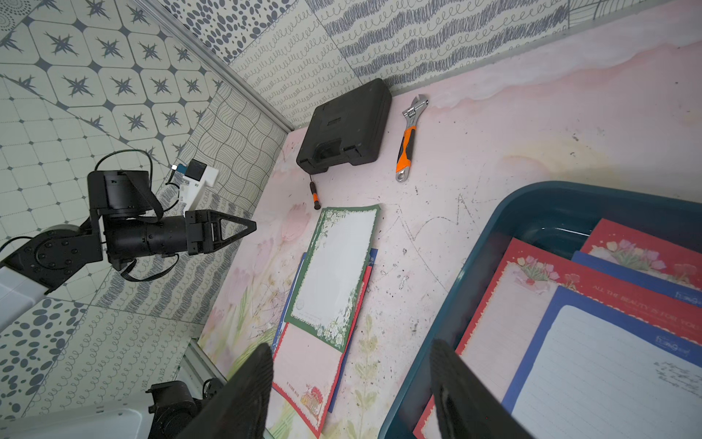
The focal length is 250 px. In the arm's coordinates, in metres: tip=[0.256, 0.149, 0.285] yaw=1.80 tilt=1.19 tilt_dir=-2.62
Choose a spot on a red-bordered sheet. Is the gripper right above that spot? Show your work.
Red-bordered sheet: pixel (501, 322)
Where the gripper would land: (491, 390)
Error right in the picture ≈ 0.030 m
Error up in the picture ≈ 0.060 m
Picture right, in the arm's axes = (cos(yaw), sin(yaw)) = (cos(1.80), sin(1.80)) = (-0.227, 0.974)
Picture up, in the arm's axes = (-sin(yaw), cos(yaw)) = (-0.974, -0.227)
Move = error right * picture right + error up * picture up = 0.030 * (-0.227, 0.974) + 0.060 * (-0.974, -0.227) = (-0.065, 0.016) m
Goal = tip + move = (0.256, 0.149) + (-0.065, 0.016) = (0.191, 0.165) m
Distance to move = sqrt((-0.065)^2 + 0.016^2) = 0.067 m
Lined up (within 0.02 m)? 0.067 >= 0.02, so no
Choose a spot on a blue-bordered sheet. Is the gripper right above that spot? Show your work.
Blue-bordered sheet: pixel (608, 361)
Where the gripper would land: (491, 390)
Error right in the picture ≈ 0.106 m
Error up in the picture ≈ 0.017 m
Picture right, in the arm's axes = (cos(yaw), sin(yaw)) = (cos(1.80), sin(1.80)) = (-0.227, 0.974)
Picture up, in the arm's axes = (-sin(yaw), cos(yaw)) = (-0.974, -0.227)
Move = error right * picture right + error up * picture up = 0.106 * (-0.227, 0.974) + 0.017 * (-0.974, -0.227) = (-0.041, 0.099) m
Goal = tip + move = (0.256, 0.149) + (-0.041, 0.099) = (0.215, 0.248) m
Distance to move = sqrt((-0.041)^2 + 0.099^2) = 0.107 m
Lined up (within 0.02 m)? 0.107 >= 0.02, so no
